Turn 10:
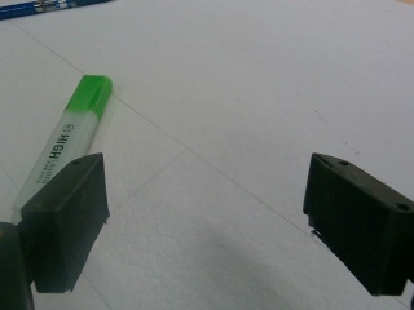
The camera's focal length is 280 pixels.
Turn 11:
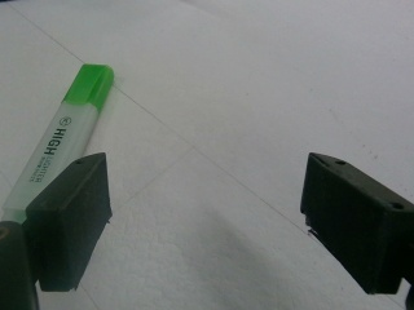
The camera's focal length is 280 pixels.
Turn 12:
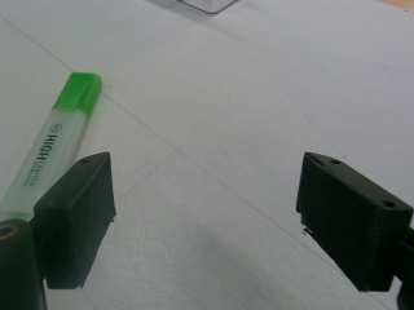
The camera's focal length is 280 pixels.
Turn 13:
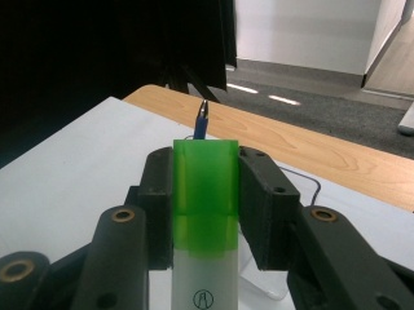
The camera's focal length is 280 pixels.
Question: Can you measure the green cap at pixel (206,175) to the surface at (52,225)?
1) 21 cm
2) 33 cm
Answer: 2) 33 cm

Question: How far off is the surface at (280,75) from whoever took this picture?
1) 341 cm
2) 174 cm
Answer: 2) 174 cm

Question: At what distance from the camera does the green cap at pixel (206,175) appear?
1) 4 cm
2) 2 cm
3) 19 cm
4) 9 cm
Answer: 4) 9 cm

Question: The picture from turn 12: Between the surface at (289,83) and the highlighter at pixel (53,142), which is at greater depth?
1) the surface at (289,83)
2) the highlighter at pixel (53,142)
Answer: 1) the surface at (289,83)

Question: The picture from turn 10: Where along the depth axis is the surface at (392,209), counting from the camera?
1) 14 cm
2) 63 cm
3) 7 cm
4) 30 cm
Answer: 3) 7 cm

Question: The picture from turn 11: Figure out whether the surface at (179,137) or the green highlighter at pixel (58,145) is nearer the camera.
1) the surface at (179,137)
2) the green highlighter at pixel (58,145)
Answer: 2) the green highlighter at pixel (58,145)

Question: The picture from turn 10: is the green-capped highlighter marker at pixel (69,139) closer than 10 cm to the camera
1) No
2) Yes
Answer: 1) No

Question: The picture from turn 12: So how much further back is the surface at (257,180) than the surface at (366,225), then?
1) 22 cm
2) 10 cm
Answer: 2) 10 cm

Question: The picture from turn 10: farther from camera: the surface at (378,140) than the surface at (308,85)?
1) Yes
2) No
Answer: 2) No

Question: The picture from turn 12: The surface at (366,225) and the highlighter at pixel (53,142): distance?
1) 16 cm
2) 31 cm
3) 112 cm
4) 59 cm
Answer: 1) 16 cm

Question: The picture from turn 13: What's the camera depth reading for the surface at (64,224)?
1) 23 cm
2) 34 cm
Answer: 2) 34 cm

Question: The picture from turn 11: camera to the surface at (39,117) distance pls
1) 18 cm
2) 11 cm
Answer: 1) 18 cm

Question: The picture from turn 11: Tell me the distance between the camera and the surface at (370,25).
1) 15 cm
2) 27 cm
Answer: 2) 27 cm

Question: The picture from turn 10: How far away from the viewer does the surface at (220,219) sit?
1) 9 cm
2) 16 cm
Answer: 2) 16 cm

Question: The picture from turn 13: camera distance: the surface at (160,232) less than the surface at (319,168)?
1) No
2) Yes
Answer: 2) Yes

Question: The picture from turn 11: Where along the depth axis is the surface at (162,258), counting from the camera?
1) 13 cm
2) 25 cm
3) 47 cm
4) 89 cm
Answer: 1) 13 cm

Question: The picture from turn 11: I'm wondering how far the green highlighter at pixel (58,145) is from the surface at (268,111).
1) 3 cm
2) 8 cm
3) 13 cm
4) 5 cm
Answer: 3) 13 cm

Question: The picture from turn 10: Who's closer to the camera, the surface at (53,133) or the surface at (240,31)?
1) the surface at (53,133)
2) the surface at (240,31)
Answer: 1) the surface at (53,133)

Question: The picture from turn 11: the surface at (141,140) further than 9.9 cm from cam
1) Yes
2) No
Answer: 1) Yes

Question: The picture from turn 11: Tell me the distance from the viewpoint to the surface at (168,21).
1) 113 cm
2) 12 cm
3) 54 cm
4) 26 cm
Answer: 4) 26 cm

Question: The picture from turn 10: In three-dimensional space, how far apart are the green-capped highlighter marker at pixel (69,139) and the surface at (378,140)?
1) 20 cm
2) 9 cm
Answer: 1) 20 cm

